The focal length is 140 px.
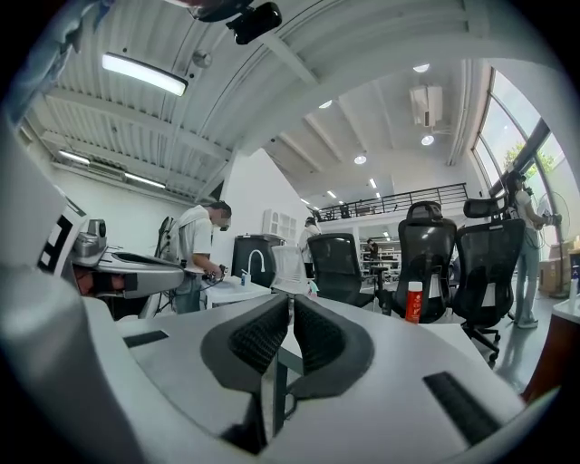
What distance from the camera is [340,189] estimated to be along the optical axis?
6.57 metres

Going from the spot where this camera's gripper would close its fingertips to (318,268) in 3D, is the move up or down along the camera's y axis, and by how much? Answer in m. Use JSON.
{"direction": "down", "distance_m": 0.317}

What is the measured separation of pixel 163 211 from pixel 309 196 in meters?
6.46

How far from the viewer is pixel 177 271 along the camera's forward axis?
127 millimetres

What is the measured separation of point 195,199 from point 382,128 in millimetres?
7134

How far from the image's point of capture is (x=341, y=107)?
11.430 ft

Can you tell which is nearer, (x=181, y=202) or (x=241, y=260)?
(x=241, y=260)

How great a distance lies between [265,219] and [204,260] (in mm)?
2438

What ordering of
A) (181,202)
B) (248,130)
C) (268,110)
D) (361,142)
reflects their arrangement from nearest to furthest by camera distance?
(268,110)
(248,130)
(181,202)
(361,142)

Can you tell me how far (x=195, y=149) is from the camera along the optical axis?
7.134ft

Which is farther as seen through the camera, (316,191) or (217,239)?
(316,191)

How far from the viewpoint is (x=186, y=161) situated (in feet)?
8.13

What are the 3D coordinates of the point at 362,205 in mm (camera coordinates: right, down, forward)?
(3057, -1052, 5507)

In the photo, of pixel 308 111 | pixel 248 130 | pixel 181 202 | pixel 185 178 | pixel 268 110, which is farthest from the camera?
pixel 181 202

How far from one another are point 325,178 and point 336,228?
278.5cm

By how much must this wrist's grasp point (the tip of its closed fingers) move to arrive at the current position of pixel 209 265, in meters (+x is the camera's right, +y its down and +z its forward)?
(-0.623, 0.229, 0.849)

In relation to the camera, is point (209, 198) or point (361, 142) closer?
point (209, 198)

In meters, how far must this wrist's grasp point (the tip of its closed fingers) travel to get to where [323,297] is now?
1.14

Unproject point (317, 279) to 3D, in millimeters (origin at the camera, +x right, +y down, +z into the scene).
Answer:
(254, 481, 1265)

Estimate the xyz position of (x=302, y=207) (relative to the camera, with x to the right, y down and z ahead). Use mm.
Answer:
(366, -751, 4520)

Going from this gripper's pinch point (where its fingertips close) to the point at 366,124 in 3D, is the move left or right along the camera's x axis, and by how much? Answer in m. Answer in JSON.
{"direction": "right", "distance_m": 2.780}

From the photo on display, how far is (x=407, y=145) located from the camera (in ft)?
13.24

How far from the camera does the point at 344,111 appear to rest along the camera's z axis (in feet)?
11.84

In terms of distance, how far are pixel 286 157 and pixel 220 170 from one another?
465.0 cm

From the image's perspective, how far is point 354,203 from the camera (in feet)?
19.05

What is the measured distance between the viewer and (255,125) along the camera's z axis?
64.79 inches

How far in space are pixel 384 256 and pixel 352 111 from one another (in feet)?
17.70
